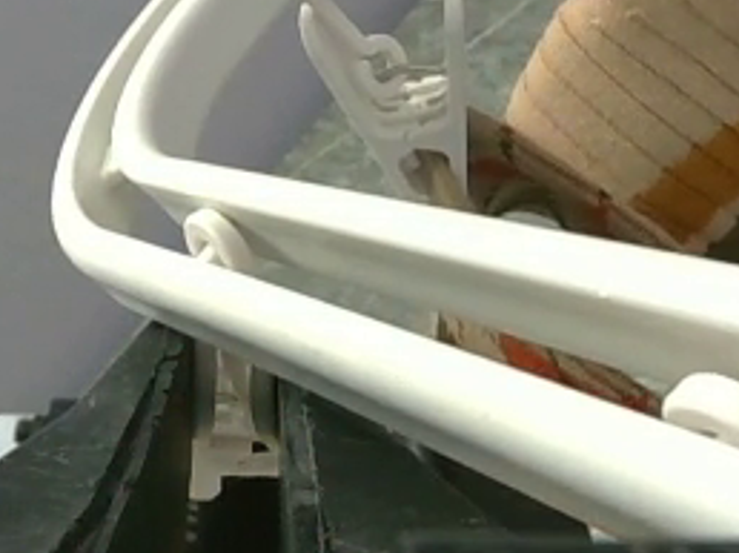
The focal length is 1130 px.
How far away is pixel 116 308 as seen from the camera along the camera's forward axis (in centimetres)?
91.0

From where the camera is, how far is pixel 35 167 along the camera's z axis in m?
0.828

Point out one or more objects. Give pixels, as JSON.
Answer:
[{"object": "plastic clip", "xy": [236, 425]}, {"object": "hanger", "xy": [628, 296]}]

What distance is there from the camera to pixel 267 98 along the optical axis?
0.905 meters

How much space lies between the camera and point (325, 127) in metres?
0.897
